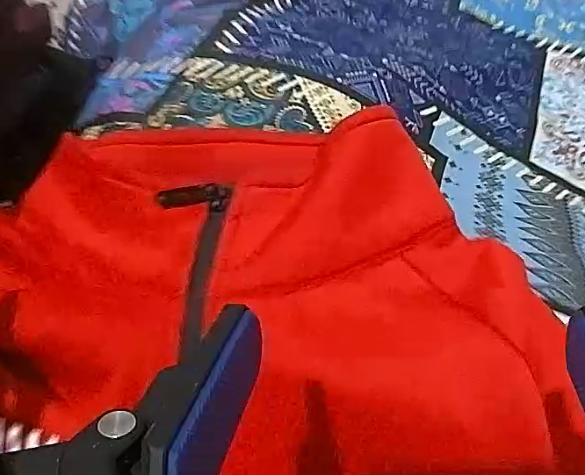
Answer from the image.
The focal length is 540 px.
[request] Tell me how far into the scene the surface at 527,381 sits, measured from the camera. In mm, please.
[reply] 148 millimetres.
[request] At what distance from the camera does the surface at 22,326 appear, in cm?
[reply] I'd estimate 23.4 centimetres.
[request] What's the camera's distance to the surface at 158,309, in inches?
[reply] Roughly 8.8 inches from the viewpoint.
